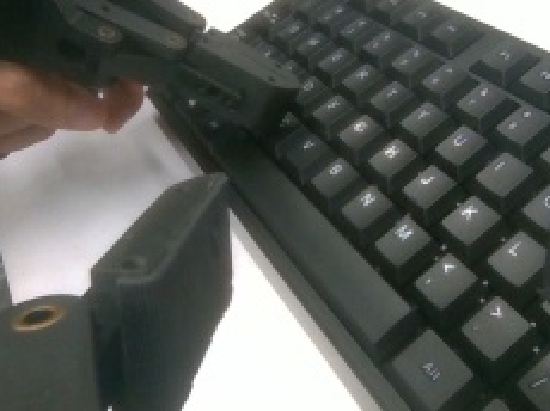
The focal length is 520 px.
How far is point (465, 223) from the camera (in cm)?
15.7
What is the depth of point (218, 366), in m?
0.174
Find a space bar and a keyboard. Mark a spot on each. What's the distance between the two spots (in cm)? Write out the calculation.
Space bar: pixel (374, 314), depth ≈ 14.9 cm
Keyboard: pixel (395, 201), depth ≈ 17.5 cm
Offset in the image plane ≈ 3.2 cm
Depth offset = 17.5 − 14.9 = 2.6 cm
Straight-line distance = √(offset in the image plane² + depth offset²) = √(3.2² + 2.6²) = 4.1 cm
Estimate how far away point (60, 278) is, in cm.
21.9
